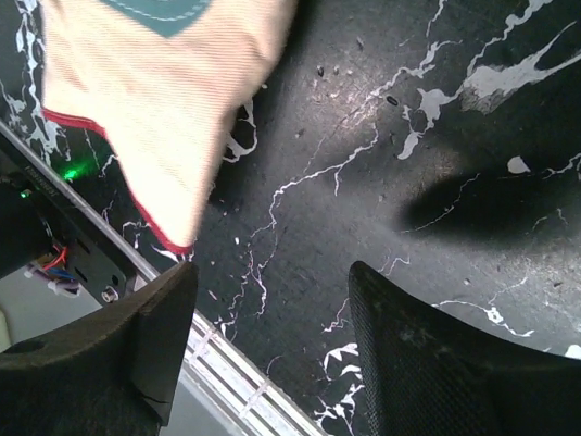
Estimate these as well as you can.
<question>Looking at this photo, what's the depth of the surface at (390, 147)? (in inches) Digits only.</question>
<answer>5.8</answer>
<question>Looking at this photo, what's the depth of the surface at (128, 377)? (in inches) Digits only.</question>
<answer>3.1</answer>
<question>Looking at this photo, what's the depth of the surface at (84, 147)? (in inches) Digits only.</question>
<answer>10.2</answer>
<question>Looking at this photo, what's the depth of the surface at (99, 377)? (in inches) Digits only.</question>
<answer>2.6</answer>
